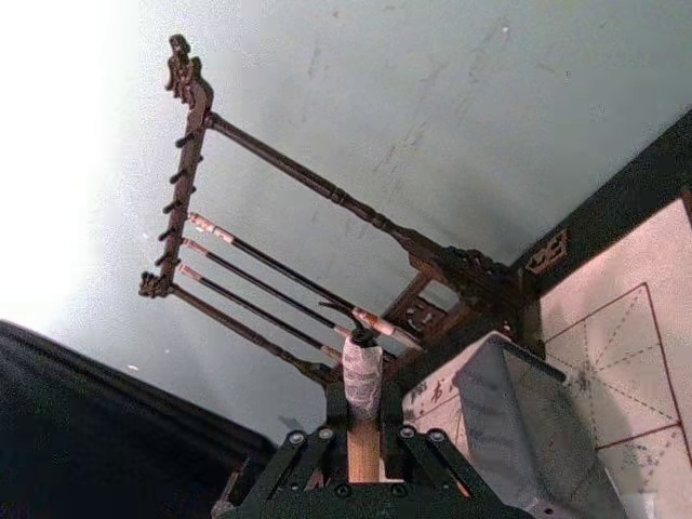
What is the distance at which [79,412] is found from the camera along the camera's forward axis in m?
0.994

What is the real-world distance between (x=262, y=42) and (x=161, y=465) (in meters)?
0.957

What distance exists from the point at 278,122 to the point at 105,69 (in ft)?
0.706

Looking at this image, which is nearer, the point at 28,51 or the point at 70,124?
the point at 28,51

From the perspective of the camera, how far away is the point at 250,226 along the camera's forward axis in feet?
1.893

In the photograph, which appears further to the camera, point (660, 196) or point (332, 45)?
point (332, 45)

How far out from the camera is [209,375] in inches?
36.69

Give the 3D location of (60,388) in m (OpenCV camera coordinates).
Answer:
(-0.680, 0.309, 1.011)

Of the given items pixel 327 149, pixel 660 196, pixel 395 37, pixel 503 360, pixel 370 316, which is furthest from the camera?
pixel 327 149

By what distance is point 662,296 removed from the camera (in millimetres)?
255

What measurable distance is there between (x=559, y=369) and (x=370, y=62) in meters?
0.301

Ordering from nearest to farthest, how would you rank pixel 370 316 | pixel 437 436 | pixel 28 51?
pixel 437 436
pixel 370 316
pixel 28 51

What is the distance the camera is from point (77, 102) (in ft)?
1.726

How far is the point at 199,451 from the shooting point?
39.91 inches

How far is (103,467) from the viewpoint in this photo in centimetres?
94.5

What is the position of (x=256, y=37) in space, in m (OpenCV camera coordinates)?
(-0.082, -0.211, 0.401)

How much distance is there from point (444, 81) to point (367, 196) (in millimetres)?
152

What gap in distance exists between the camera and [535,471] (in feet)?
0.631

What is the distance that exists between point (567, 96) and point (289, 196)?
30.9 cm

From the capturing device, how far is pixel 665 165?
0.318 m

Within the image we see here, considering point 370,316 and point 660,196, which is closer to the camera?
point 660,196

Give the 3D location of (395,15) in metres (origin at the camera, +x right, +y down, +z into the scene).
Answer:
(0.043, -0.204, 0.352)

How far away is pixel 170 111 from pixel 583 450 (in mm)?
509
